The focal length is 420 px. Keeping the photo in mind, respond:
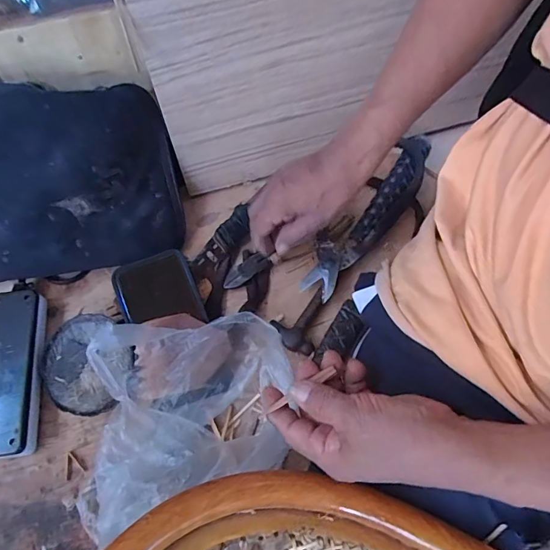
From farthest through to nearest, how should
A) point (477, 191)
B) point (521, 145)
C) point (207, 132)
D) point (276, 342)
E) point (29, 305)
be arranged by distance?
point (207, 132), point (29, 305), point (276, 342), point (477, 191), point (521, 145)

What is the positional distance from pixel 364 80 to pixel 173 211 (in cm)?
26.0

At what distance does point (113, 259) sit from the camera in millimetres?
466

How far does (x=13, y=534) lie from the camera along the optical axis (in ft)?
1.207

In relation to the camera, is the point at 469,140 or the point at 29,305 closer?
the point at 469,140

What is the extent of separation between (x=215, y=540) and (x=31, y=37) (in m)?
0.481

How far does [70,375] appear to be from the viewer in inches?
16.51

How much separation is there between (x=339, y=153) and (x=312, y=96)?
0.155 metres

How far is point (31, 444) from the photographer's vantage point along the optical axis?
38.9 centimetres

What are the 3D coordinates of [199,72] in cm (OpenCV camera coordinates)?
(-7.6, -20.3, 44.4)

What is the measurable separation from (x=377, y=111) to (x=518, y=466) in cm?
27.7

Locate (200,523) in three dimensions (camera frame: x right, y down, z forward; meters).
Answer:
(-0.050, 0.167, 0.269)

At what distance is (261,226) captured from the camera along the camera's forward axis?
404 millimetres

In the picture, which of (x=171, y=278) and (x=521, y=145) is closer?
(x=521, y=145)

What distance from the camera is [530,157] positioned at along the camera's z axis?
26.6 cm

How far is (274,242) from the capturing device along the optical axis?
1.393 ft

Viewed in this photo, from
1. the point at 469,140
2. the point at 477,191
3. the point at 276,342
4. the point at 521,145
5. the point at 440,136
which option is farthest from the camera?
the point at 440,136

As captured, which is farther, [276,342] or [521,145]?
[276,342]

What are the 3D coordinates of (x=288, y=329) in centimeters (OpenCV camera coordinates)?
(1.4, 5.8, 43.7)

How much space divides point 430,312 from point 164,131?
340mm

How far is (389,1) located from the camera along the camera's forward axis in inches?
17.75

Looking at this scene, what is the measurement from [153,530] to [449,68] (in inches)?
15.76

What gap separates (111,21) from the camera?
0.438 meters
